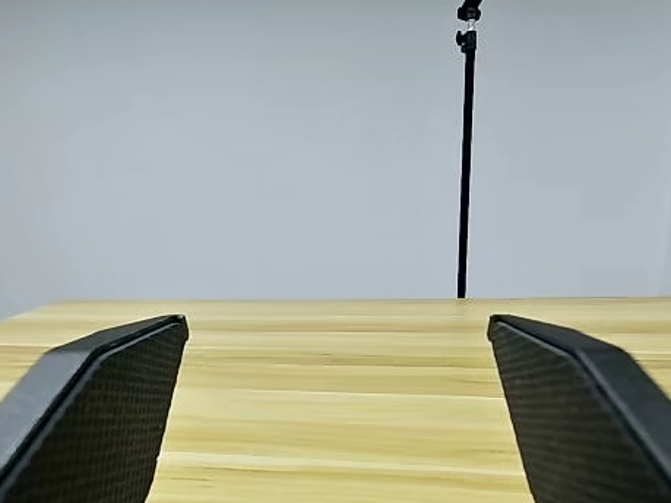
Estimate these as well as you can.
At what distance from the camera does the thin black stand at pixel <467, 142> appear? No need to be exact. 99 cm.
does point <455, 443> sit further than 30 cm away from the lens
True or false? True.
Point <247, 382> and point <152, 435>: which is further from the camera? Point <247, 382>.
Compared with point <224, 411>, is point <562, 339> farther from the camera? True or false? False.
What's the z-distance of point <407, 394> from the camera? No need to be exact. 48 cm.
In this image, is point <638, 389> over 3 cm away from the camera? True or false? True.
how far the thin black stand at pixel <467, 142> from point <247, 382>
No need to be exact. 72 cm.
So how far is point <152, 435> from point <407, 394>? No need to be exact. 43 cm.
